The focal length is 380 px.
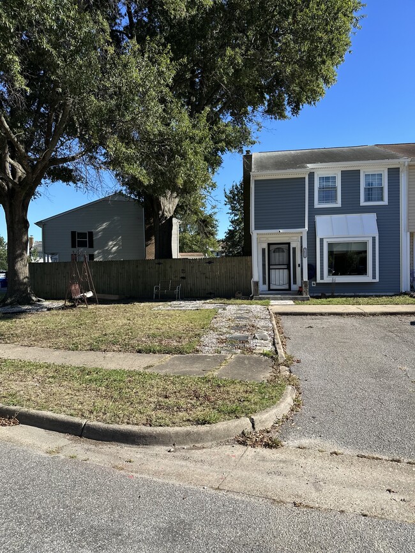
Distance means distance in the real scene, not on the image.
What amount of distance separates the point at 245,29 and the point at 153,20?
391 centimetres

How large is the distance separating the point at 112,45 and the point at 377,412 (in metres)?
13.6

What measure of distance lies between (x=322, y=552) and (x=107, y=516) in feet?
4.91

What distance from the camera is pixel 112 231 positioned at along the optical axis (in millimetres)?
29719

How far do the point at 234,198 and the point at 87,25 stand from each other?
3146 centimetres

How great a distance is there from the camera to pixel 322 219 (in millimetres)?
16641

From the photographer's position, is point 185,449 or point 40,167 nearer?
point 185,449

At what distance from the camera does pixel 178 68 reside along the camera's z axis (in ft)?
49.3

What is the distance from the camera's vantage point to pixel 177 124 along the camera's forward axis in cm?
1324

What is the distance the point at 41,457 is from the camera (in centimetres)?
378

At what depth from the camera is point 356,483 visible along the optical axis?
3201 mm

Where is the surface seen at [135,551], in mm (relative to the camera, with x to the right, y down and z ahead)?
(-460, 1748, 2436)

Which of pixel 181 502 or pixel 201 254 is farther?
pixel 201 254

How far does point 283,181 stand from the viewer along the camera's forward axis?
16375 mm

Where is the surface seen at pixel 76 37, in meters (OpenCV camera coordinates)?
(-3.31, -6.03, 9.69)

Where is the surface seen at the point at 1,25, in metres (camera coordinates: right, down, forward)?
(-4.26, -5.19, 7.93)

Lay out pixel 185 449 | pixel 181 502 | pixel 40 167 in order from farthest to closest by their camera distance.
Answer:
1. pixel 40 167
2. pixel 185 449
3. pixel 181 502

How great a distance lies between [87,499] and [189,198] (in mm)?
17702

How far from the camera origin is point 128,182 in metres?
17.5

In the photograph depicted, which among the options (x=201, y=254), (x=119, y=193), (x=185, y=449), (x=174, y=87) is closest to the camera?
(x=185, y=449)

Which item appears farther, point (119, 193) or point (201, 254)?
point (201, 254)

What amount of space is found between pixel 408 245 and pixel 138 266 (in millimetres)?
12365

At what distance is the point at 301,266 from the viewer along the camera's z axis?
54.6 ft
